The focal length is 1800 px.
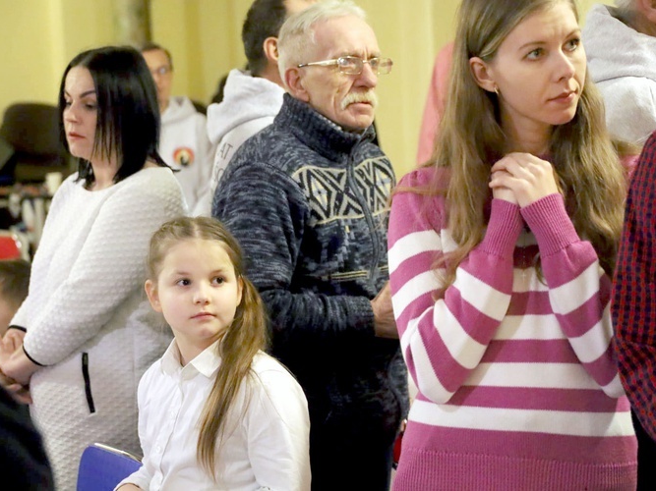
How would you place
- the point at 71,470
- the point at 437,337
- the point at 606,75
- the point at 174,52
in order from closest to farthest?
1. the point at 437,337
2. the point at 606,75
3. the point at 71,470
4. the point at 174,52

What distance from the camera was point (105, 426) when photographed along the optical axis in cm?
452

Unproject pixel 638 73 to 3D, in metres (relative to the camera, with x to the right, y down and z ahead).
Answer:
(0.64, -0.36, 3.74)

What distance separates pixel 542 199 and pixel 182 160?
6.68 metres

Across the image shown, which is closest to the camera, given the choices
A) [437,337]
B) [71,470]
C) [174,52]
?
[437,337]

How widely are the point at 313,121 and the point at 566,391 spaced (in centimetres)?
147

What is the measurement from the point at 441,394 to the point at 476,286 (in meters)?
0.19

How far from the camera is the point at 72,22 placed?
642 inches

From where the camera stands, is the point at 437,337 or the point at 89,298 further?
the point at 89,298

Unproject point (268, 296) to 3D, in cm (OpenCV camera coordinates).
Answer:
(-13, 11, 395)

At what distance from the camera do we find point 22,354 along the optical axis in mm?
4659

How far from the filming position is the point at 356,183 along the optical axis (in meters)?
4.25

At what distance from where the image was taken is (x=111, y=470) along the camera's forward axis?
4.00 m

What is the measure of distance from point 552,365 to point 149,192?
6.04 ft

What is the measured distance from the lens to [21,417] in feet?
6.70

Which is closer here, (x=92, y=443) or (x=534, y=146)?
(x=534, y=146)

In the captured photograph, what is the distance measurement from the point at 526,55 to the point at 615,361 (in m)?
0.57

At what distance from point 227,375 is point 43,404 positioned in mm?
1167

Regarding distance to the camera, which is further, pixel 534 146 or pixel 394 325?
pixel 394 325

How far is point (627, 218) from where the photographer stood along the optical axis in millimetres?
2531

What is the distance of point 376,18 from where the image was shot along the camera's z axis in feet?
33.5

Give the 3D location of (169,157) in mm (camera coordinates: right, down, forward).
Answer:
(-853, -474, 9722)

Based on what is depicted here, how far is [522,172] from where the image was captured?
3.00 meters
